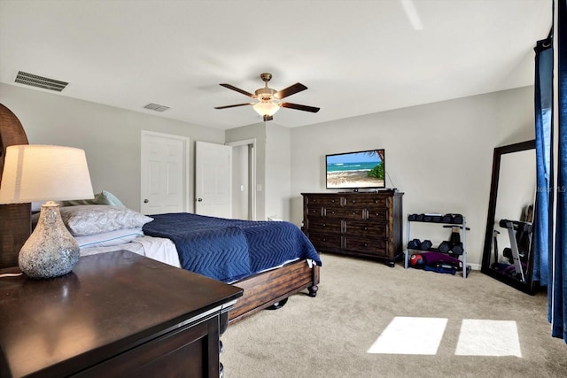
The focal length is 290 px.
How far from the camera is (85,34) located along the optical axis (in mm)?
2340

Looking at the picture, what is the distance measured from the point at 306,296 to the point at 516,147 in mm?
3028

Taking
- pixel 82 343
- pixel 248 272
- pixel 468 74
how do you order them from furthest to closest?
pixel 468 74 → pixel 248 272 → pixel 82 343

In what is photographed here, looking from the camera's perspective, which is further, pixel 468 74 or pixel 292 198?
pixel 292 198

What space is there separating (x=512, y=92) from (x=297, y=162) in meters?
3.42

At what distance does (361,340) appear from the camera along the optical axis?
2.03 m

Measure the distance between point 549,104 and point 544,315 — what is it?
1.86 meters

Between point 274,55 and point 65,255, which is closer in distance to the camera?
point 65,255

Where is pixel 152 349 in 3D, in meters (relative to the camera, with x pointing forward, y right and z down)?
(0.70, -0.32, 0.40)

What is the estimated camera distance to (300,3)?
198 cm

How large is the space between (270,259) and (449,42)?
2.45m

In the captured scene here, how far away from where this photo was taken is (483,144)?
151 inches

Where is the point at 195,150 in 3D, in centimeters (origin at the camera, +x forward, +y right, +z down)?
(521, -161, -71)

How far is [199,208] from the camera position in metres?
5.19

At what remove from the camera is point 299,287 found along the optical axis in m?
2.71

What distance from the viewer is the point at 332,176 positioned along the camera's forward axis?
511 centimetres

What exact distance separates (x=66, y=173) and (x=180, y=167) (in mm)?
4013

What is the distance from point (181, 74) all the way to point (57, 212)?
2413 mm

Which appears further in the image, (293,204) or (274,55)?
(293,204)

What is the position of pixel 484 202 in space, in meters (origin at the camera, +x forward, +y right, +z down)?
(3.82, 2.68, 0.18)

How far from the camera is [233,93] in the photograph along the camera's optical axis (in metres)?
3.72

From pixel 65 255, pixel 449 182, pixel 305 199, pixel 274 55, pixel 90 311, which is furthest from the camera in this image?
pixel 305 199

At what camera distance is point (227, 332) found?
2146mm
